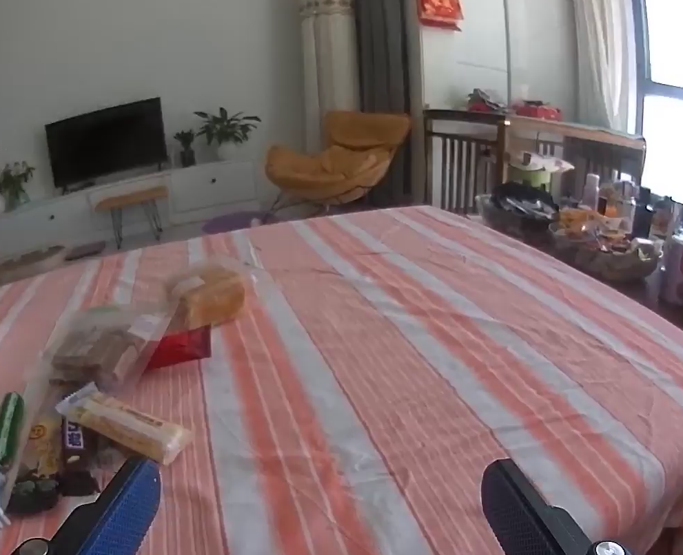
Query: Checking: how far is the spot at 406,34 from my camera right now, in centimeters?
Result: 238.1
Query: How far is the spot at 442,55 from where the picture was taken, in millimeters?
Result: 2385
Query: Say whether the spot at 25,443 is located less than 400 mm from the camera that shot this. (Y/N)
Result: Y
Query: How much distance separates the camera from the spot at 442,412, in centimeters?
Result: 29.4
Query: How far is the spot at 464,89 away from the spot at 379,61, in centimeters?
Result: 57.5
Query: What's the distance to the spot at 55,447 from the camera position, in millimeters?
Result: 240
